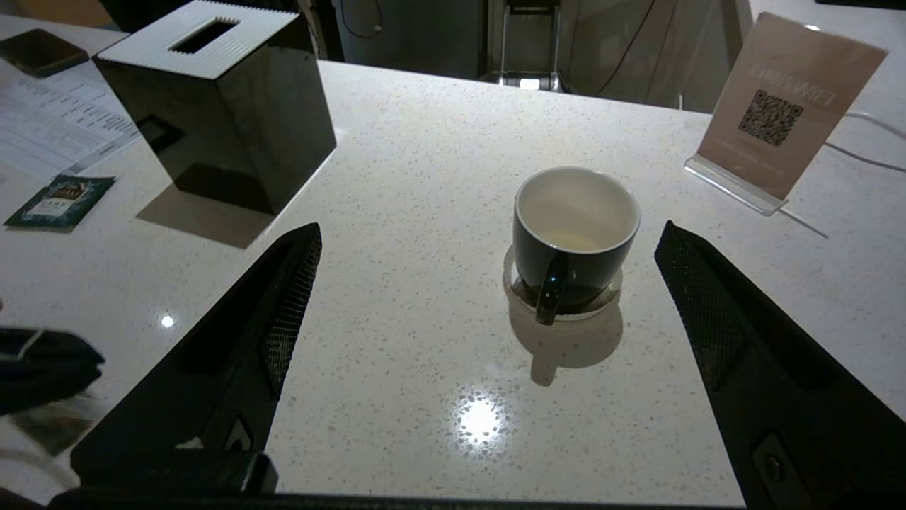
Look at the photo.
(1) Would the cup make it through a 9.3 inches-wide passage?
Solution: yes
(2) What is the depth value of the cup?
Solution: ~14.1 inches
